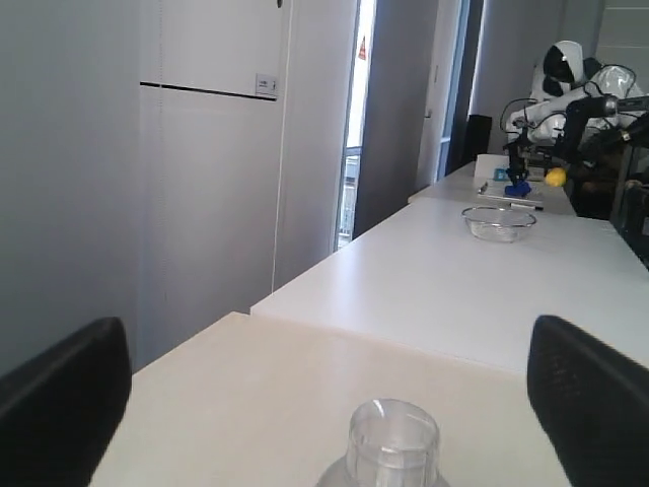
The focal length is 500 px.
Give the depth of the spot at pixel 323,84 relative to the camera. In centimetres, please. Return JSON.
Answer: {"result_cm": 203}
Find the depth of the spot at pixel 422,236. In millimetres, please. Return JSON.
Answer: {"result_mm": 1479}
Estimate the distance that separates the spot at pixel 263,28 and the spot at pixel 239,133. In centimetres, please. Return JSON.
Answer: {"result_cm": 34}
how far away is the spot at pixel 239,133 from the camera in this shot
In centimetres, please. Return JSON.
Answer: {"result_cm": 154}
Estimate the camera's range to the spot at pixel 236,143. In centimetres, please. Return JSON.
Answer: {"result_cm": 154}
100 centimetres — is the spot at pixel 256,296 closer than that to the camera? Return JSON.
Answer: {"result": false}
